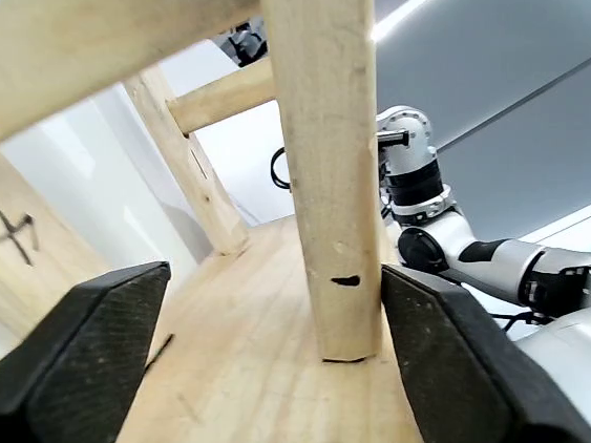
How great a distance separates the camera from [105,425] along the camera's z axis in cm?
6.9

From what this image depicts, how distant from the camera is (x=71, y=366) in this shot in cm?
6.1

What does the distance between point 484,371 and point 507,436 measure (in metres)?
0.012

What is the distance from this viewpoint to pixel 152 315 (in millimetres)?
90

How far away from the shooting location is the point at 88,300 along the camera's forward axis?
6.7 centimetres

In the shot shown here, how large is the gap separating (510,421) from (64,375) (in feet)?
0.289

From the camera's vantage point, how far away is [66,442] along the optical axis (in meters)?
0.061

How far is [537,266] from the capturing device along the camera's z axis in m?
0.353

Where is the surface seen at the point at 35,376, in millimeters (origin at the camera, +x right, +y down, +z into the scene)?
(-49, 29, 56)

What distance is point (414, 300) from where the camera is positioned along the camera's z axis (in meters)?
0.081

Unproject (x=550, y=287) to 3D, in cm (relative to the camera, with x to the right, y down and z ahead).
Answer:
(26.4, 6.9, 34.0)

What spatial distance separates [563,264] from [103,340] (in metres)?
0.419

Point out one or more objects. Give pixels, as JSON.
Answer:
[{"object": "crossbar", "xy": [219, 96]}]

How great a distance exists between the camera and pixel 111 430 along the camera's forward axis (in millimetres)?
71
